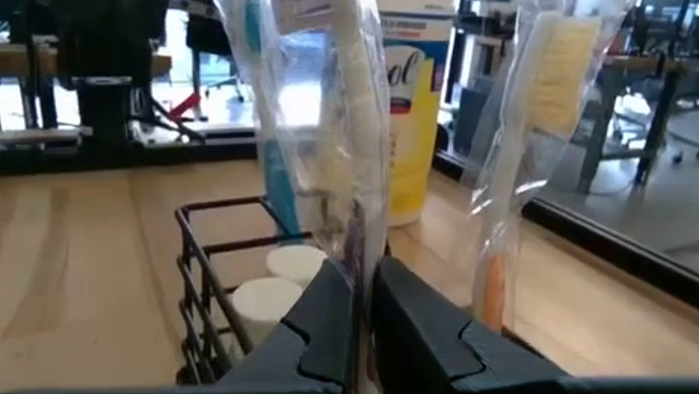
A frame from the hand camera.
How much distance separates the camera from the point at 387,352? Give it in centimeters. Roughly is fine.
About 9 cm.
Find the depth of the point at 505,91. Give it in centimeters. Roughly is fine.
About 13 cm.
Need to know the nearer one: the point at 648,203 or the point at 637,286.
The point at 637,286.
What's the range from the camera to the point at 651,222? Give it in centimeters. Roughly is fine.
About 280 cm.
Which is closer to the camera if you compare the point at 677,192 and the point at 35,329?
The point at 35,329.
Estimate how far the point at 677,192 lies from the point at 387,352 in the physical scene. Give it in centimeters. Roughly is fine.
About 385 cm.
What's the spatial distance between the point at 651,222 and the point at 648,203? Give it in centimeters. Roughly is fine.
About 33 cm.
